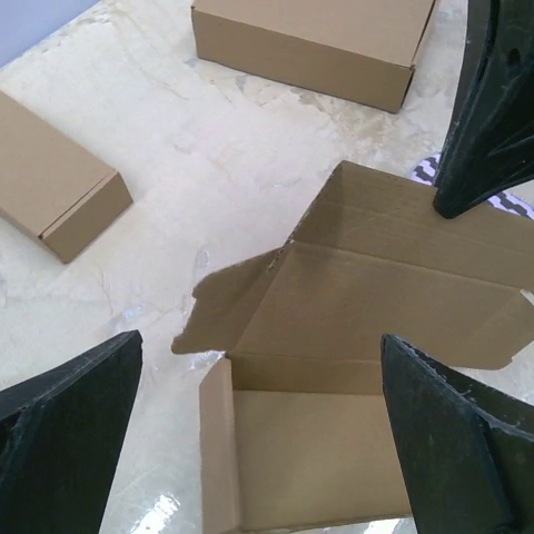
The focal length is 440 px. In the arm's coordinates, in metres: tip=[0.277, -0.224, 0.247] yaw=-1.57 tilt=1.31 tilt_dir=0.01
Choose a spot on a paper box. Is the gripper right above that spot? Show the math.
Paper box: pixel (346, 49)
Where the gripper would land: (272, 418)
Error right in the picture ≈ 0.076 m
Error up in the picture ≈ 0.373 m
Picture right, in the arm's axes = (cos(yaw), sin(yaw)) = (cos(-1.57), sin(-1.57)) = (0.001, -1.000)
Picture up, in the arm's axes = (-sin(yaw), cos(yaw)) = (1.000, 0.001)
Move = error right × picture right + error up × picture up = 0.076 × (0.001, -1.000) + 0.373 × (1.000, 0.001) = (0.373, -0.076) m
New position = tip + move = (0.277, -0.224) + (0.373, -0.076) = (0.650, -0.300) m
Distance to move = √(0.373² + (-0.076)²) = 0.381 m
Lined up (within 0.02 m)? 0.381 ≥ 0.02, so no
